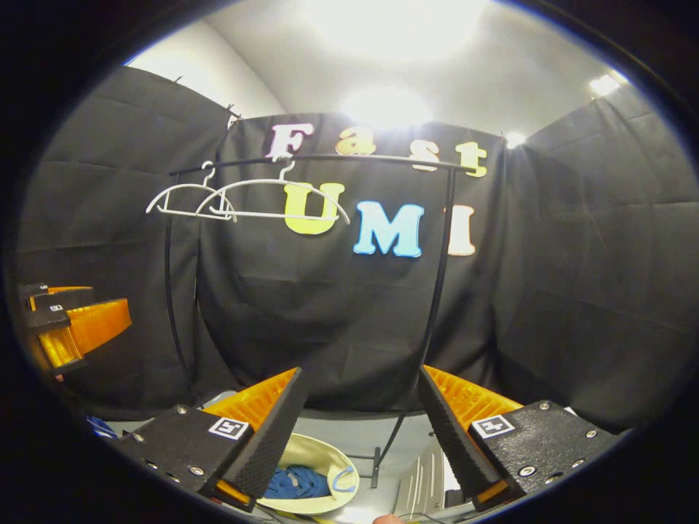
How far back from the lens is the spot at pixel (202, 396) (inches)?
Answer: 36.2 in
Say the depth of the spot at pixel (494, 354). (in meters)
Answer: 0.982 m
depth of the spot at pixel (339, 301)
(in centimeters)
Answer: 109.5 cm
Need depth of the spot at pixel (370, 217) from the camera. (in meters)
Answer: 1.144 m
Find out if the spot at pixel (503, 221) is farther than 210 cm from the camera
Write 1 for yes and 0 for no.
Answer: 0
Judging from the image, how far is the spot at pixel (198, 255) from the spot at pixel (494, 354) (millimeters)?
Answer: 1746 mm
